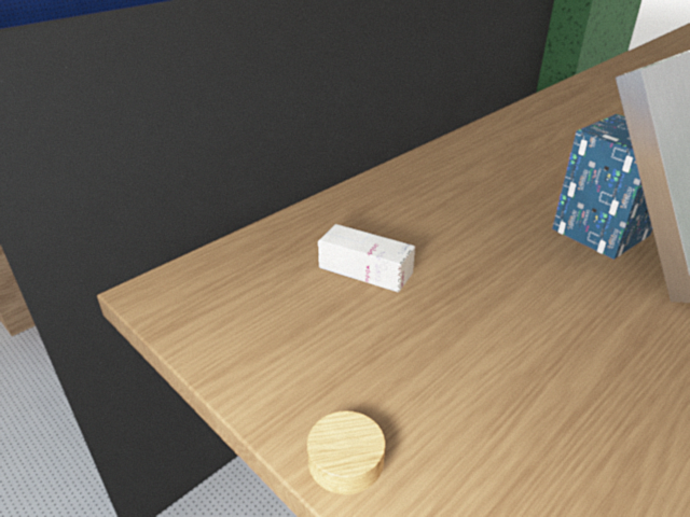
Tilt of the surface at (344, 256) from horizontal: 90°
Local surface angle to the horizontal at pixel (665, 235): 90°
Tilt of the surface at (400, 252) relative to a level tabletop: 1°
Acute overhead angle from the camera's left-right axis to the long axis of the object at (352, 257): 28°
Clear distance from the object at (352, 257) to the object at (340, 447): 176 mm
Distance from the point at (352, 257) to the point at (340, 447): 227 mm
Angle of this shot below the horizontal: 35°
